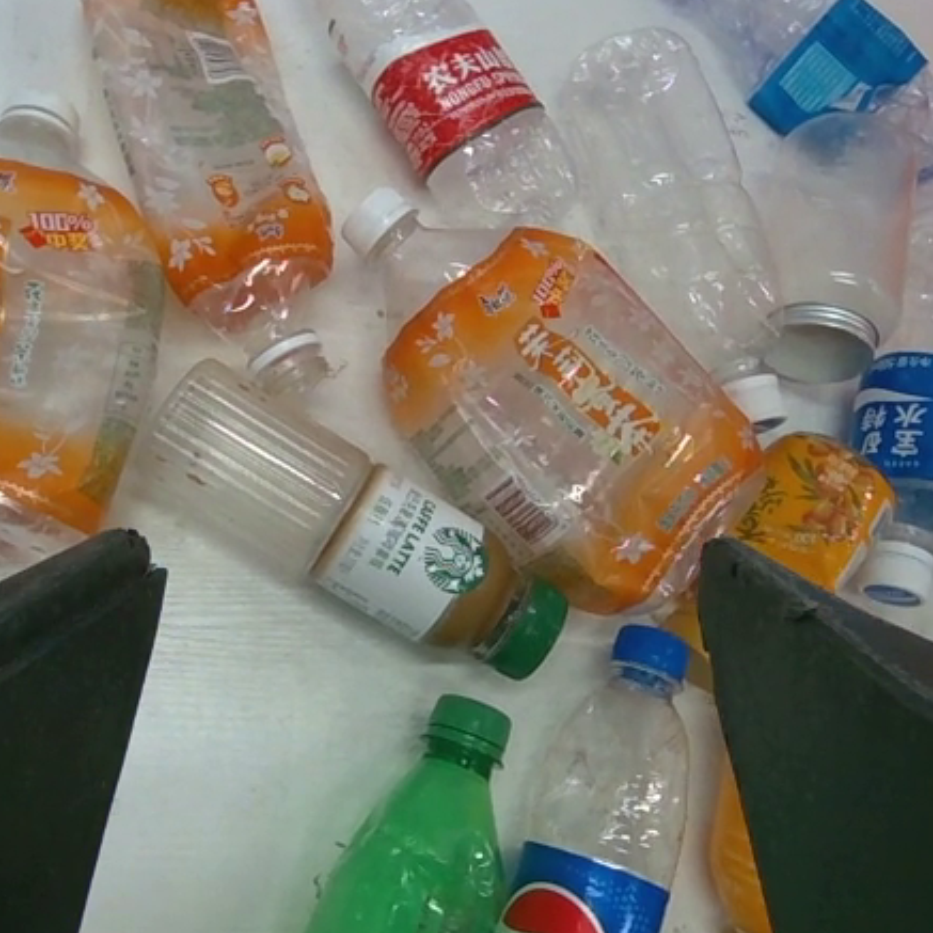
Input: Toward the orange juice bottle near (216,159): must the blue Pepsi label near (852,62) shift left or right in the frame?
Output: left
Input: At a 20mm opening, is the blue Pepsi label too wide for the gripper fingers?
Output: Yes.
